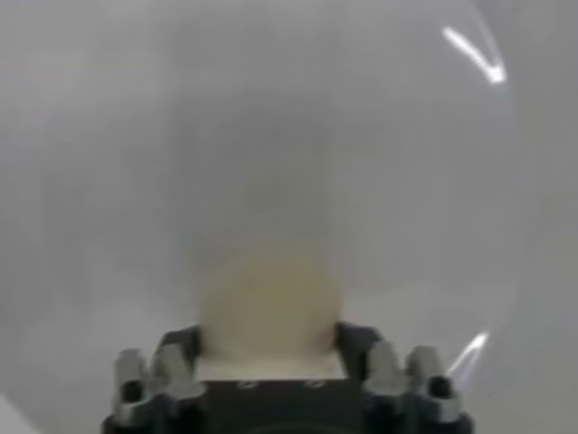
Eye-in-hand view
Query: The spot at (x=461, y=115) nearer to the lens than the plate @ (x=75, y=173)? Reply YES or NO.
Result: NO
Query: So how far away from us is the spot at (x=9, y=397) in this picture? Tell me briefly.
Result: Maybe 21.5 cm.
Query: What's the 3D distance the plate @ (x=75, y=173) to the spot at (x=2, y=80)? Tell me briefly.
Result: Close to 5.2 cm.
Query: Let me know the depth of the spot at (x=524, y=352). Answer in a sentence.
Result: The depth is 32.4 cm.
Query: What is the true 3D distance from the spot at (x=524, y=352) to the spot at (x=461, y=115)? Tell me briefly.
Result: 16.5 cm or so.
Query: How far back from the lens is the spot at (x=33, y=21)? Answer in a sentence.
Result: The spot at (x=33, y=21) sits about 20.5 cm away.
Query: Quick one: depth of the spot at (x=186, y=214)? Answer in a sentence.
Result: I'd estimate 24.2 cm.
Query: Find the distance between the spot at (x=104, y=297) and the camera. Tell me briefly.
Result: Estimated at 22.8 cm.
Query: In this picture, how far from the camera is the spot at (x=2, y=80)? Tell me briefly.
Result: About 20.3 cm.
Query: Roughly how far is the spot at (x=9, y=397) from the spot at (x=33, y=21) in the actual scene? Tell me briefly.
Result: Straight line: 17.9 cm.
